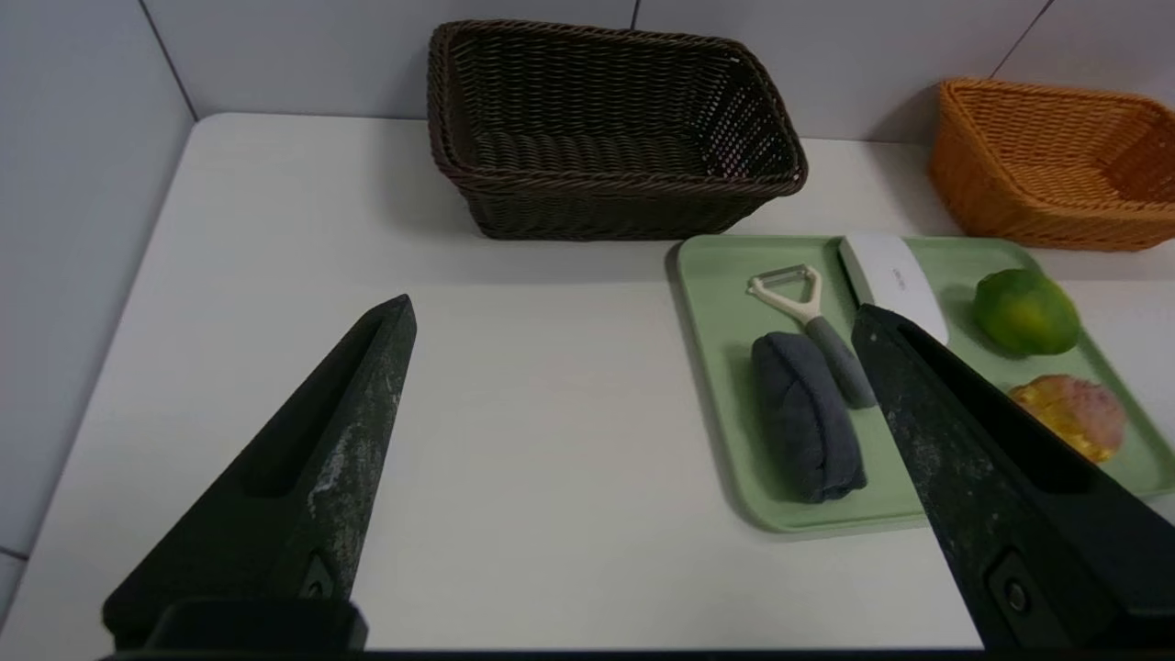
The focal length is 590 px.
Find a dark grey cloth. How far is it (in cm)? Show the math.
Location: (810, 434)
Edge pixels: (776, 333), (831, 498)
Apparent span = sqrt((831 - 776)^2 + (498 - 333)^2) = 174 px
Real span: about 11.9 cm
Distance = focal length * real span / apparent span = 590 * 11.9 / 174 = 40.4 cm
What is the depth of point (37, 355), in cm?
34.6
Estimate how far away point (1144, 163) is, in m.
0.660
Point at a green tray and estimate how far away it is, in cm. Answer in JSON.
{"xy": [720, 260], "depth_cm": 52.1}
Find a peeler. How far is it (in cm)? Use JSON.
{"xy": [789, 274], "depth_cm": 52.2}
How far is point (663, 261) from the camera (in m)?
0.516
